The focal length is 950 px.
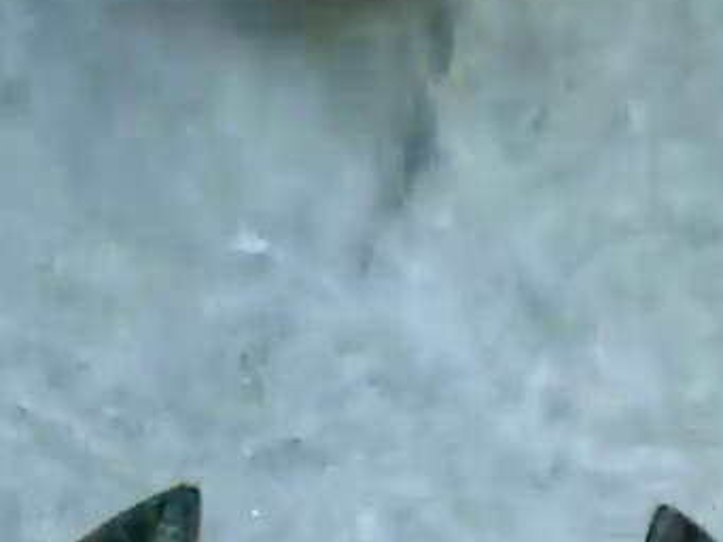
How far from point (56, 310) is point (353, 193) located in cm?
6.2

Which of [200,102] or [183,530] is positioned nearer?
[183,530]

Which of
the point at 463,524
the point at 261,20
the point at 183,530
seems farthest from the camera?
the point at 463,524

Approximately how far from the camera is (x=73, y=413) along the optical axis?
187 mm

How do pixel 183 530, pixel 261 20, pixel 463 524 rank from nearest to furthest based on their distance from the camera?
pixel 183 530, pixel 261 20, pixel 463 524

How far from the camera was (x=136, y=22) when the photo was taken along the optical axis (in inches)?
6.90

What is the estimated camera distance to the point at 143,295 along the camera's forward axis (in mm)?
184

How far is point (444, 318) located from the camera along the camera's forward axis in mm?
188

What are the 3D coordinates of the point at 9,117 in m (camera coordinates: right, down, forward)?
(-0.065, -0.029, 0.176)

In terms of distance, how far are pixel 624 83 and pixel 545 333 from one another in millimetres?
49

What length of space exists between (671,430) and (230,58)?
0.374ft

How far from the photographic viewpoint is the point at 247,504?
19.3cm

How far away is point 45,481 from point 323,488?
57mm

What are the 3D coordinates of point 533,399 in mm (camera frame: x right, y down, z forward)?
(34, 26, 193)

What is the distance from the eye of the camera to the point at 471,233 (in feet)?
0.609

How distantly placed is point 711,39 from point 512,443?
3.32 inches

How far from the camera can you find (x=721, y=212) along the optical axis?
0.617ft

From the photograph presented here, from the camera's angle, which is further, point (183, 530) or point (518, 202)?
point (518, 202)

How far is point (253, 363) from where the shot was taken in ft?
0.614

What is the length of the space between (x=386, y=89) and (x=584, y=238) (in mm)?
47

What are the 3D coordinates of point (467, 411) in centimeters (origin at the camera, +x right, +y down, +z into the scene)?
(2.1, 2.8, 19.2)

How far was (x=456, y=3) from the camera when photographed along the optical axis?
0.178m
